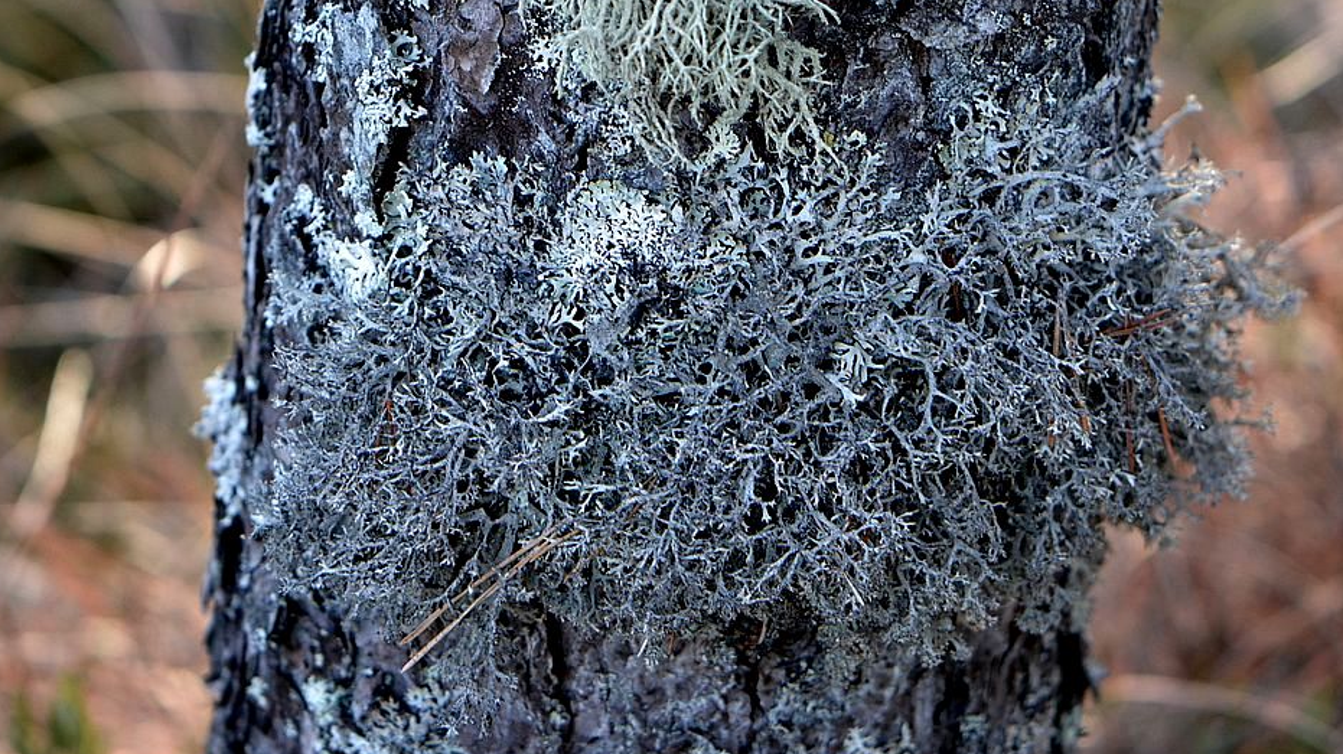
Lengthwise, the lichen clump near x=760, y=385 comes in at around 18.7 centimeters.
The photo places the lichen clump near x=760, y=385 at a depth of 35.8 centimeters.
